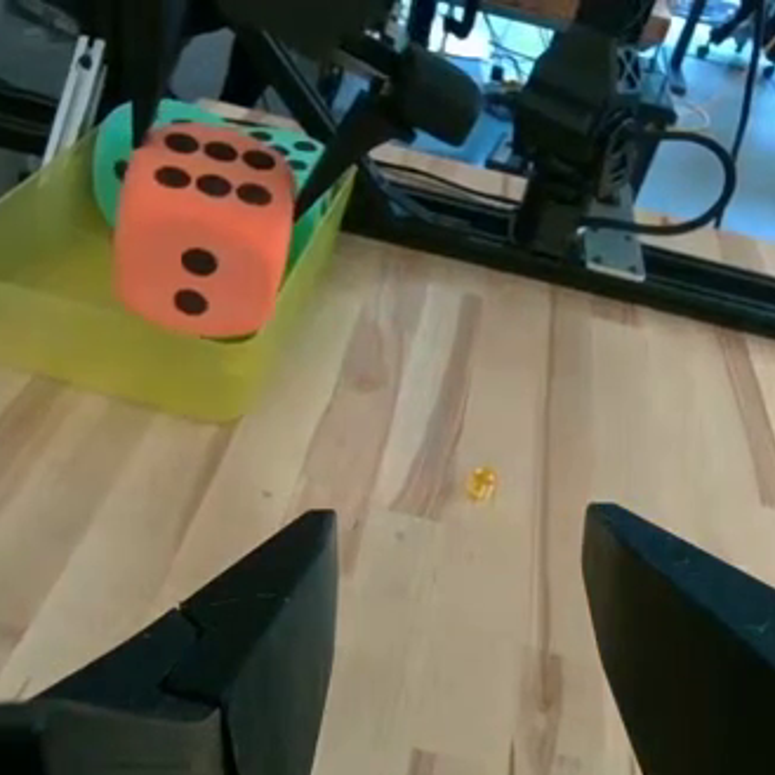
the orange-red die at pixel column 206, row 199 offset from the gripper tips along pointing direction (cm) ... 26.8
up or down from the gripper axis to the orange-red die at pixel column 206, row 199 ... up
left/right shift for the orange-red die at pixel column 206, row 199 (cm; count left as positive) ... 10.1
